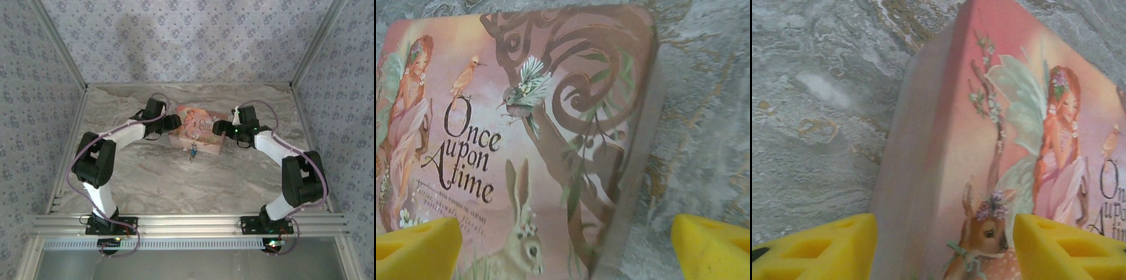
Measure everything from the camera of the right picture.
Checking the surface at (815, 215) against the pink box at (986, 146), the one with less depth is the pink box at (986, 146).
The surface at (828, 199) and the pink box at (986, 146) are 10.6 centimetres apart.
In this image, the depth of the surface at (1006, 134) is roughly 10.4 centimetres.
The surface at (804, 55) appears at a camera distance of 14.0 centimetres.
The real-world distance between the surface at (922, 76) and the surface at (804, 55) is approximately 7.6 centimetres.
From the lens, the surface at (828, 199) is about 14.3 centimetres away.
The camera sees the surface at (830, 105) at a depth of 14.6 centimetres.
